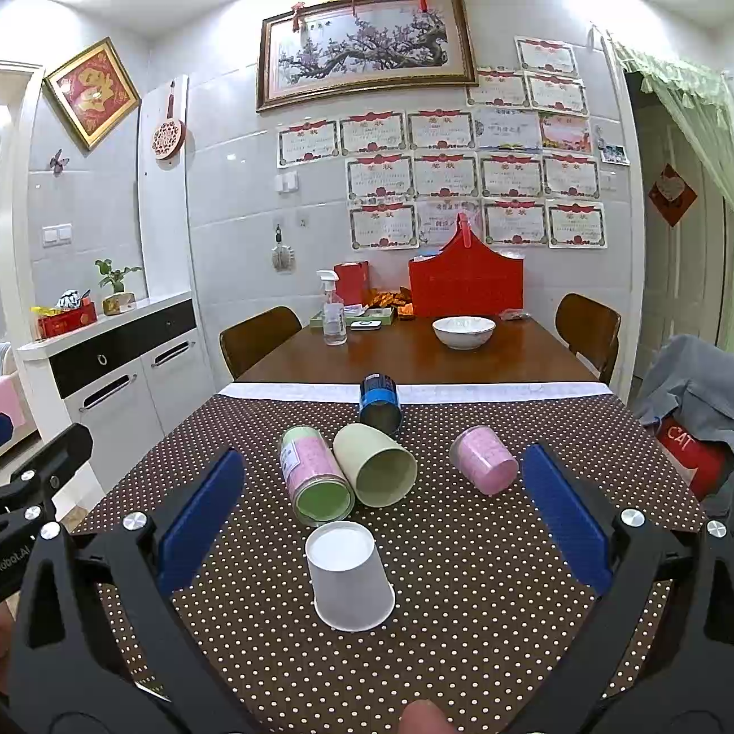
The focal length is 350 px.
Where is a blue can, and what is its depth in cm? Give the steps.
Location: (380, 409)
Endpoints: (359, 404), (399, 404)
Size in pixels = 399 - 359 = 40 px
Actual size ≈ 6.0 cm
Distance from the camera = focal length * actual size / size in pixels = 350 * 6.0 / 40 = 52.5 cm
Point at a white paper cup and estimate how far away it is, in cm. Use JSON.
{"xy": [352, 589], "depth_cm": 21.6}
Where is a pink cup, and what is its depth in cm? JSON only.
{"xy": [483, 459], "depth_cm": 37.7}
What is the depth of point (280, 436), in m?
0.553
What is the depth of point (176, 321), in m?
1.449
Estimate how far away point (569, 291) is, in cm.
134.6
